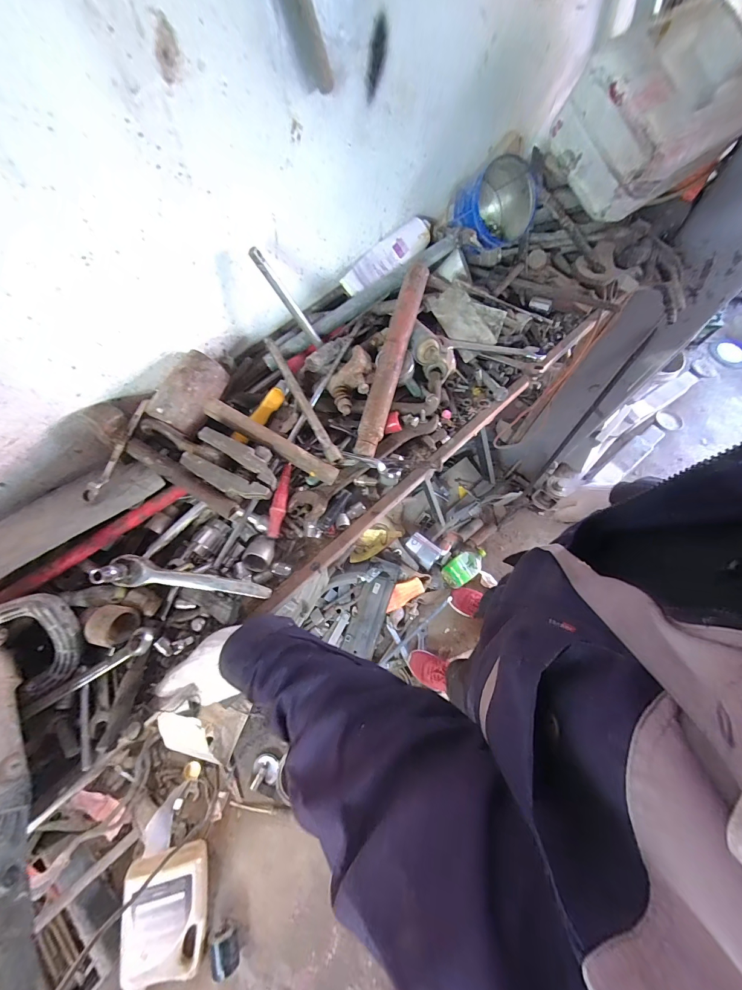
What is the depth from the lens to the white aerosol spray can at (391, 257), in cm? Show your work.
Edges: (340, 286), (430, 225)
True span across the view ≈ 20.5 cm
Span in the image = √((430 − 340)² + (286 − 225)²) = 109 px
Focal length ≈ 350 px
Distance = focal length × true span / span in the image = 350 × 20.5 / 109 = 65.8 cm
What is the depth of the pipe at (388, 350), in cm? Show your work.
Edges: (418, 263), (363, 456)
True span across the view ≈ 33.6 cm
Span in the image = √((418 − 363)² + (456 − 263)²) = 201 px
Distance = focal length × true span / span in the image = 350 × 33.6 / 201 = 58.5 cm
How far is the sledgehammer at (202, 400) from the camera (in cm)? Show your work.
Edges: (162, 380), (337, 477)
True span across the view ≈ 30.0 cm
Span in the image = √((337 − 162)² + (477 − 380)²) = 200 px
Distance = focal length × true span / span in the image = 350 × 30.0 / 200 = 52.5 cm
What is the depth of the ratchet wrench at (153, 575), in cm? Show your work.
Edges: (88, 573), (271, 589)
True span across the view ≈ 24.1 cm
Span in the image = √((271 − 88)² + (589 − 573)²) = 184 px
Distance = focal length × true span / span in the image = 350 × 24.1 / 184 = 45.8 cm
